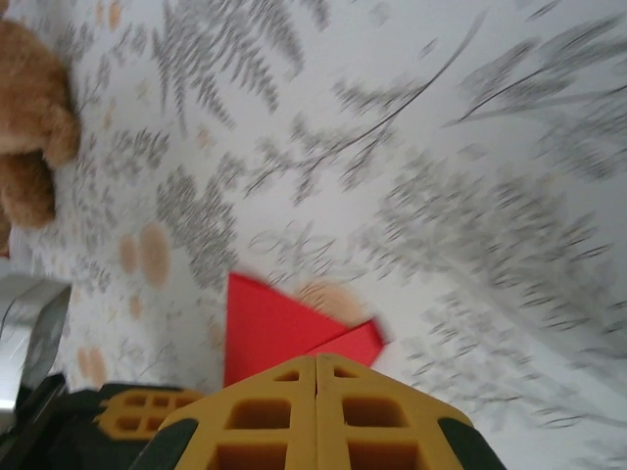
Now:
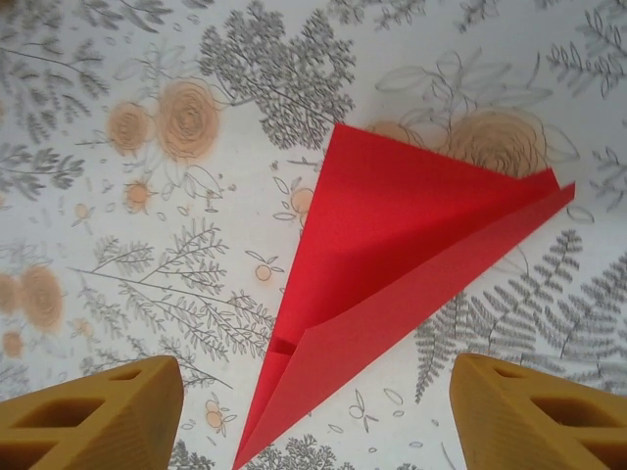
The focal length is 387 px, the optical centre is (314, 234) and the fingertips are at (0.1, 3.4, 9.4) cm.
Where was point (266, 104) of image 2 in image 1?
[190, 250]
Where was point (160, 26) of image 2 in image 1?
[137, 180]
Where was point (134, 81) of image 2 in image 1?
[128, 219]
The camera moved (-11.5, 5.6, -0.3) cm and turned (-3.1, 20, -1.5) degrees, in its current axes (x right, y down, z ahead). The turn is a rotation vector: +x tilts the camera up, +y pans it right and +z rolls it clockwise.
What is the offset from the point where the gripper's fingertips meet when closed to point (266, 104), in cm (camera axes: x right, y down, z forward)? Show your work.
Same point in image 1: (190, 250)
Lens distortion: small
Corrected for the turn = (190, 250) rotated by (3.1, -20, 1.5) degrees = (14, 224)
Shift in x = 14 - 266 = -252 px
Pixels from centre = 14 - 314 = -300 px
Depth = (focal length × move right - pixels from centre × move ahead) / shift = (387 × (-11.5) - (-300) × (-0.3)) / (-252) = (-4450.5 - 90) / (-252) = -4540.5 / (-252) = 18.0 cm
Right of the camera = (x - centre x) × depth / focal length = (266 - 314) × 18.0 / 387 = -2.2 cm
Down from the camera = (y - centre y) × depth / focal length = (104 - 234) × 18.0 / 387 = -6.0 cm
Offset = (right, down, depth) - fingertips = (-2.2, -6.0, 18.0) - (0.1, 3.4, 9.4) = (-2.3, -9.4, 8.6) cm
Is that point where the fingertips would close? no
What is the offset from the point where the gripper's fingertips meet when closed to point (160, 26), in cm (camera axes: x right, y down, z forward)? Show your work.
Same point in image 1: (137, 180)
Lens distortion: small
Corrected for the turn = (137, 180) rotated by (3.1, -20, 1.5) degrees = (-69, 132)
Shift in x = -69 - 160 = -229 px
Pixels from centre = -69 - 314 = -383 px
Depth = (focal length × move right - pixels from centre × move ahead) / shift = (387 × (-11.5) - (-383) × (-0.3)) / (-229) = (-4450.5 - 114.9) / (-229) = -4565.4 / (-229) = 19.9 cm
Right of the camera = (x - centre x) × depth / focal length = (160 - 314) × 19.9 / 387 = -7.9 cm
Down from the camera = (y - centre y) × depth / focal length = (26 - 234) × 19.9 / 387 = -10.7 cm
Offset = (right, down, depth) - fingertips = (-7.9, -10.7, 19.9) - (0.1, 3.4, 9.4) = (-8.0, -14.1, 10.5) cm
Is that point where the fingertips would close? no
